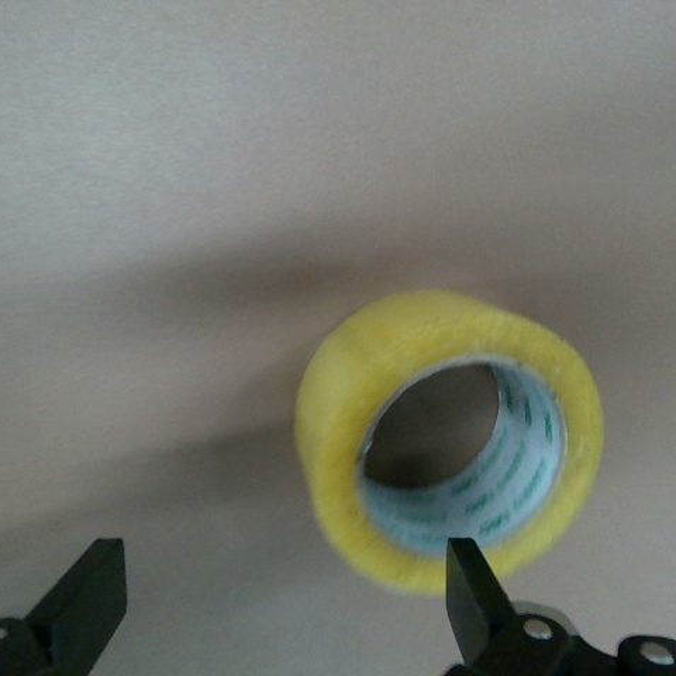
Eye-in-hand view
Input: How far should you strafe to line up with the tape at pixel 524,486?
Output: right by 9.0 cm
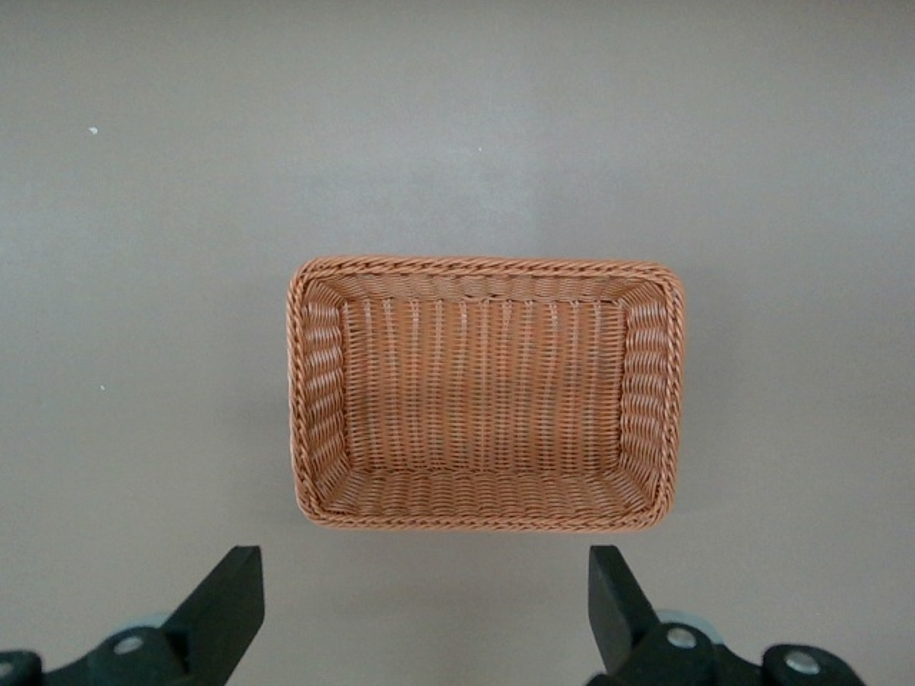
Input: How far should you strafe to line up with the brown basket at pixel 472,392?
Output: right by 2.0 cm
